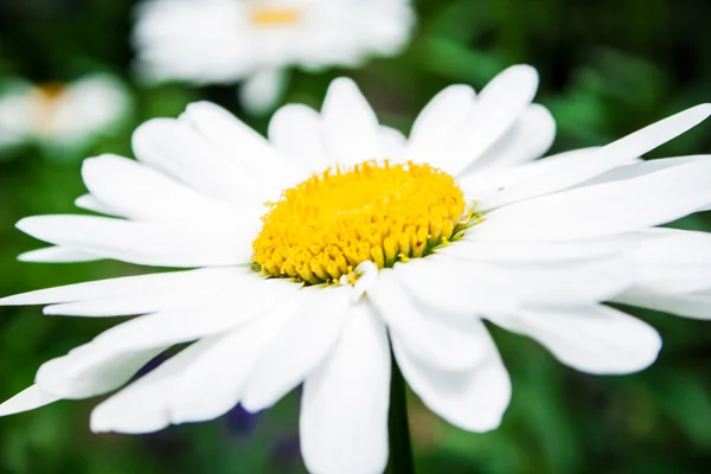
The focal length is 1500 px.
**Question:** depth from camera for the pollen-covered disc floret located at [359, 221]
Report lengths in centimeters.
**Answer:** Depth: 16.1 cm.

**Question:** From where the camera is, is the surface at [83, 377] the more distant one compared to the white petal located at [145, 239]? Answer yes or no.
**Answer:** No.

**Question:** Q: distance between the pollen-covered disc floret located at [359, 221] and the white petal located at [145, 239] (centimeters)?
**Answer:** roughly 2.6 cm

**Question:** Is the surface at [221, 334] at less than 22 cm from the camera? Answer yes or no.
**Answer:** Yes.

